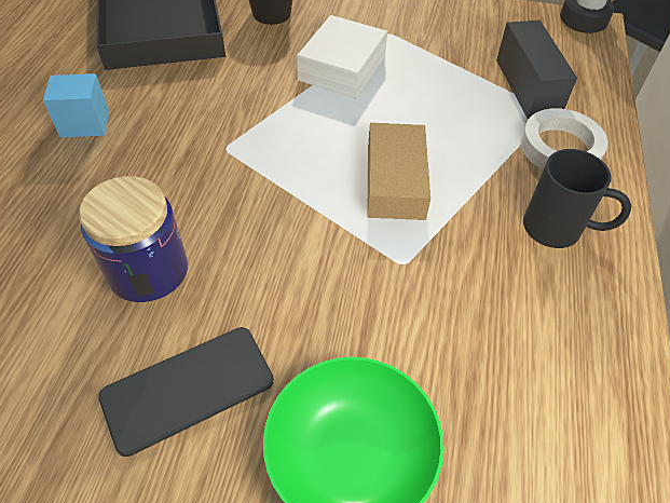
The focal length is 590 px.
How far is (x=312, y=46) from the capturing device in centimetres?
87.2

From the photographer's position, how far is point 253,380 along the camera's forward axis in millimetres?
590

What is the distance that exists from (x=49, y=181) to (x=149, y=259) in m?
0.258

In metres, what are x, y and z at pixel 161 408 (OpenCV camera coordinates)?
(-0.167, 0.151, 0.571)

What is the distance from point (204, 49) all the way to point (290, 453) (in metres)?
0.635

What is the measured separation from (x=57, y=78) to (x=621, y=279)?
2.469 feet

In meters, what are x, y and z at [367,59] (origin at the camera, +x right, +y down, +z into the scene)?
(0.047, -0.276, 0.857)

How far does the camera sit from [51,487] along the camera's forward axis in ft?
1.751

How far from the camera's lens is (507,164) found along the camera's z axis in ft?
2.610

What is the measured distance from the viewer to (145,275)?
2.007 ft

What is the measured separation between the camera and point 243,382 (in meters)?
0.589

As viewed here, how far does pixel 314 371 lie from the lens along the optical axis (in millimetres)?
563

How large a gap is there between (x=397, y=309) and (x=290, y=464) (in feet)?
0.680

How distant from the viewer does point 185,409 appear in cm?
57.1

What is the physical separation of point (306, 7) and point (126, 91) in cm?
34.7

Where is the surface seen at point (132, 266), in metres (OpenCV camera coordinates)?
(-0.201, 0.015, 0.595)

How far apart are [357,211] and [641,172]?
1.295 ft

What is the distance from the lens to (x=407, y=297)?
0.663 meters
